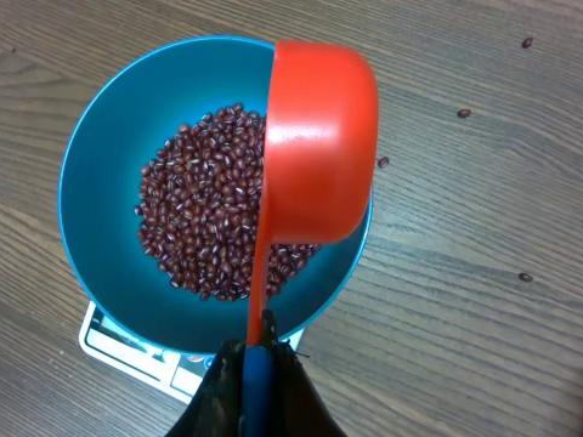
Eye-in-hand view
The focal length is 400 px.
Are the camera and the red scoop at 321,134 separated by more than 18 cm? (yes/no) No
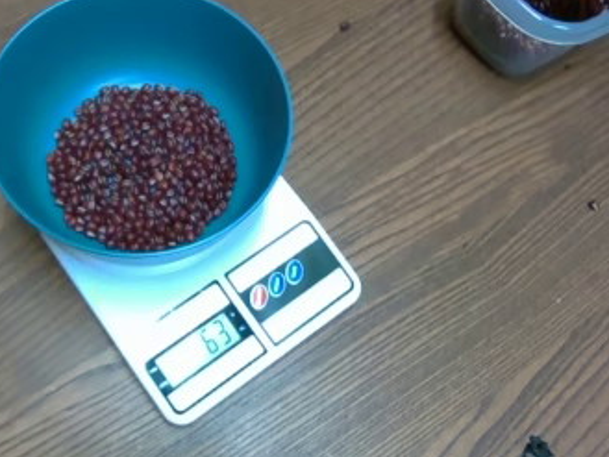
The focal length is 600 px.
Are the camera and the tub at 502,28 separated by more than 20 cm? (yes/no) Yes
